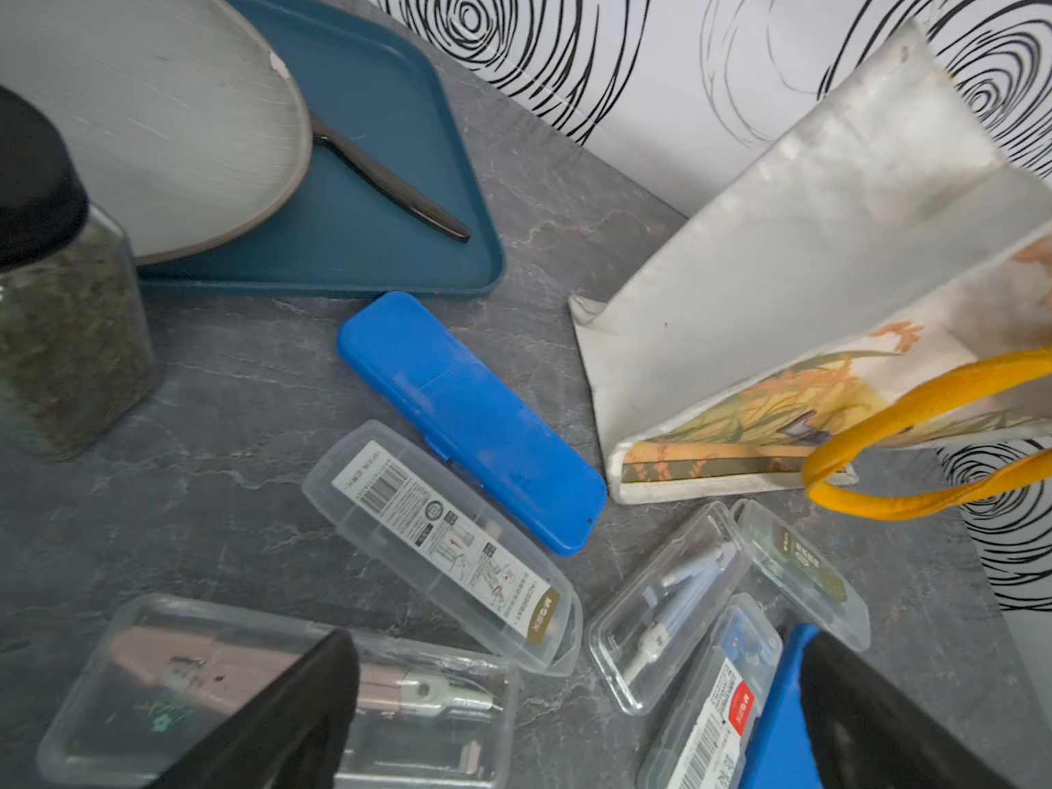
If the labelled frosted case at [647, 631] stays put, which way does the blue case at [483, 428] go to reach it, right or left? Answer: Right
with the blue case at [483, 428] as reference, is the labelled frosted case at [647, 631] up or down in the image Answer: Down
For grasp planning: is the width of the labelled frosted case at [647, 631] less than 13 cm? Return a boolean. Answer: True
